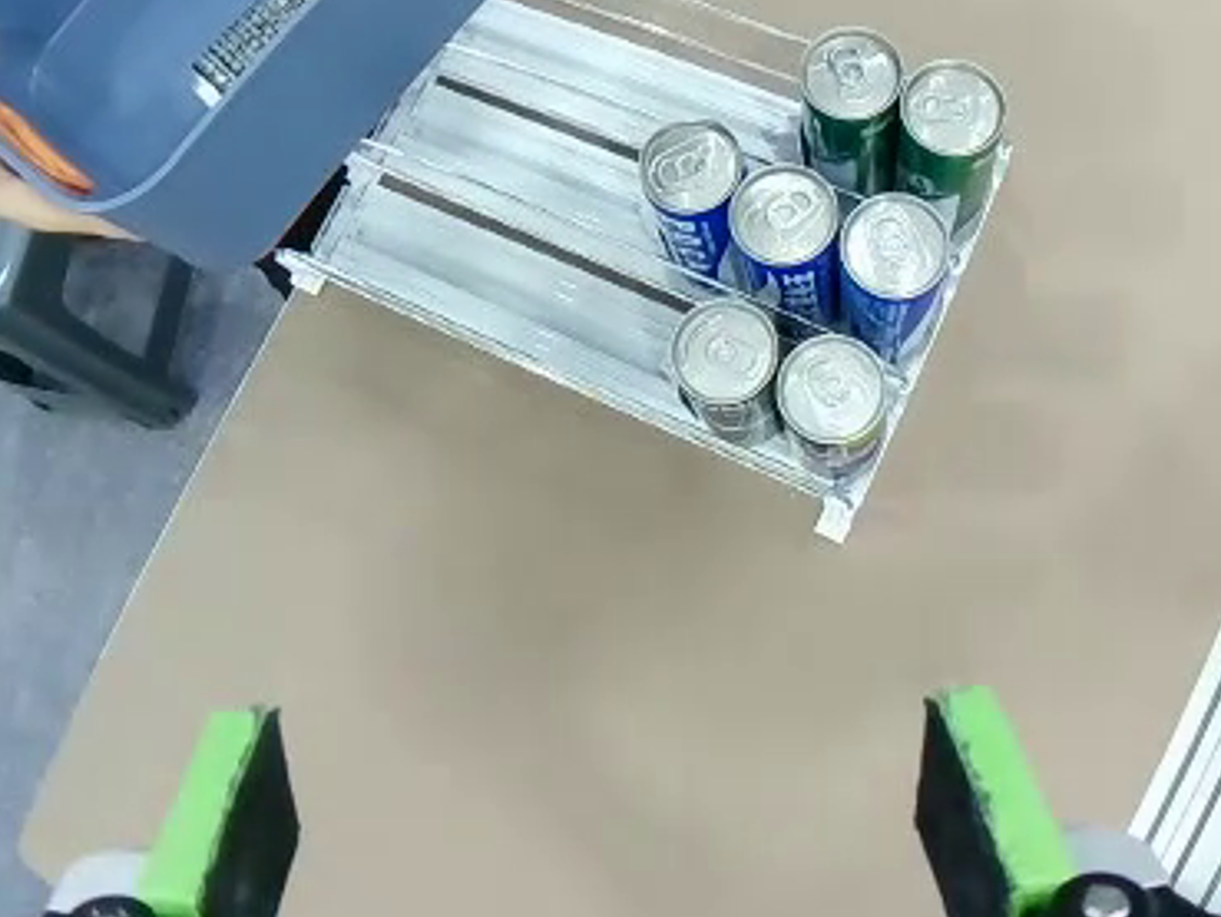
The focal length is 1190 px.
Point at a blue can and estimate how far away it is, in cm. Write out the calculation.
Location: (782, 216)
Edge pixels: (736, 244), (835, 244)
Size in pixels = 835 - 736 = 99 px
Physical size ≈ 4.6 cm
Depth = focal length × physical size / size in pixels = 1190 × 4.6 / 99 = 55.3 cm
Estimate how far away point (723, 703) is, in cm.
63.7
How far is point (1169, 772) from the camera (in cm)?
69.1
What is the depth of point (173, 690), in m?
0.70
